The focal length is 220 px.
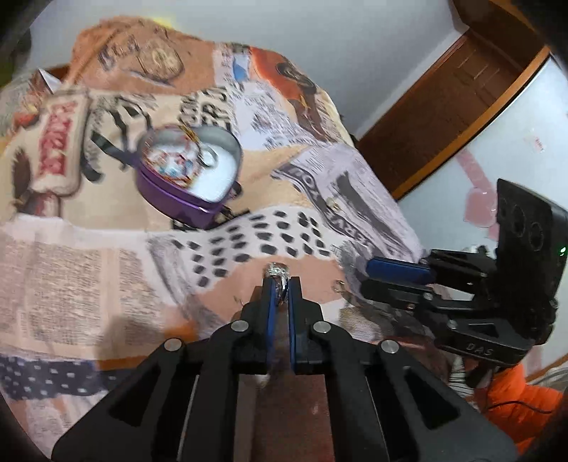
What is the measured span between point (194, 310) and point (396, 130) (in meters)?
2.196

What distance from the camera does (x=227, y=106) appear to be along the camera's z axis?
27.3 centimetres

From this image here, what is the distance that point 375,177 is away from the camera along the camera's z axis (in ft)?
1.305

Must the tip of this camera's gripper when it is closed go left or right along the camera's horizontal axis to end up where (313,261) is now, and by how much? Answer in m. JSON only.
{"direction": "right", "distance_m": 0.023}

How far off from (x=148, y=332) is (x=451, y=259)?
23.8 cm

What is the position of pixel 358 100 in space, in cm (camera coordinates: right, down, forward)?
(68.9, -119.5, 170.1)

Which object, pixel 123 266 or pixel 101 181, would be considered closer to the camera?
pixel 123 266

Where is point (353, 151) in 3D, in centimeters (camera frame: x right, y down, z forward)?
(14.0, -15.8, 41.2)

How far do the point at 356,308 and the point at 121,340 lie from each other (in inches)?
6.45

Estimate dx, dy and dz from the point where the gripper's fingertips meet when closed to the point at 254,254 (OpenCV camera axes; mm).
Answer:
(-20, -17, 14)

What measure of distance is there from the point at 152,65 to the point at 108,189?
36.4 centimetres

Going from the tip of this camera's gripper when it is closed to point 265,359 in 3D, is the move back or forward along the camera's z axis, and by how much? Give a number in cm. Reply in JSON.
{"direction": "back", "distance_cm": 6.2}

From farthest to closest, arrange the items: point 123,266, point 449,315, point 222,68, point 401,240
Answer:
point 222,68 → point 401,240 → point 123,266 → point 449,315

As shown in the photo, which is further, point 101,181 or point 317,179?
point 317,179

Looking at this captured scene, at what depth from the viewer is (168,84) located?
13.07 inches

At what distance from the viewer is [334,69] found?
1329mm

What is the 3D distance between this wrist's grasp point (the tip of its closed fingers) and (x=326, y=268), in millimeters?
50

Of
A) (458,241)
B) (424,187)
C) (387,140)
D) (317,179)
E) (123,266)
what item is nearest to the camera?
(123,266)

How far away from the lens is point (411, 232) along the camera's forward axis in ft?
1.143

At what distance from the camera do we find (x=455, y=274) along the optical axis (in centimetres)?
13.8

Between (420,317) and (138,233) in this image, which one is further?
(138,233)

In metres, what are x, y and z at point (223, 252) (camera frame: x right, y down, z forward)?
(-0.044, 0.017, 0.153)

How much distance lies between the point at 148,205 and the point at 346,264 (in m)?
0.176

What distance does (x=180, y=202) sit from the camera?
0.492 ft

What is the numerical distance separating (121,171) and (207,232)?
0.104 m

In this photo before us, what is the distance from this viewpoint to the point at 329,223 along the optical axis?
21.2 centimetres

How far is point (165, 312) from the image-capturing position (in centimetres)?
11.8
